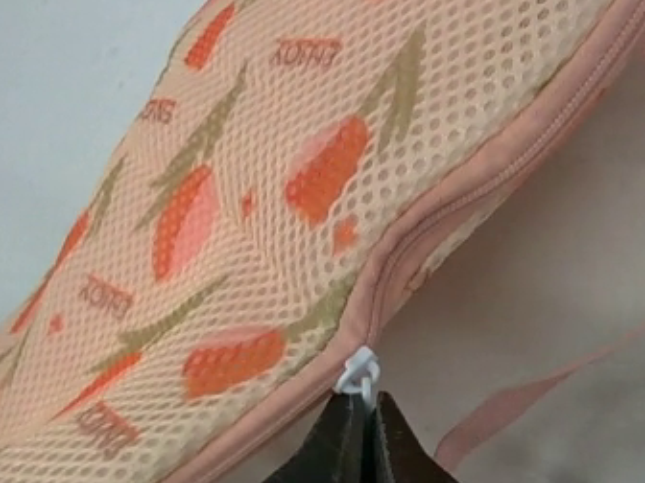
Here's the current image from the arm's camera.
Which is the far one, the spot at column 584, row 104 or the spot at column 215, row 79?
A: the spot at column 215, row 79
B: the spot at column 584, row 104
A
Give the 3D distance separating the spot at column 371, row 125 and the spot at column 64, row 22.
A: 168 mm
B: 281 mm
B
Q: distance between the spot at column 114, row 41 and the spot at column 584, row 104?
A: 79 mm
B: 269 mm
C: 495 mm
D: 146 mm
B
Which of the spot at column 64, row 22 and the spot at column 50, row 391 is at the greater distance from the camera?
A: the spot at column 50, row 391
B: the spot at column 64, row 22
B
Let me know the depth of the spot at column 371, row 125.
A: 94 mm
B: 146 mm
B
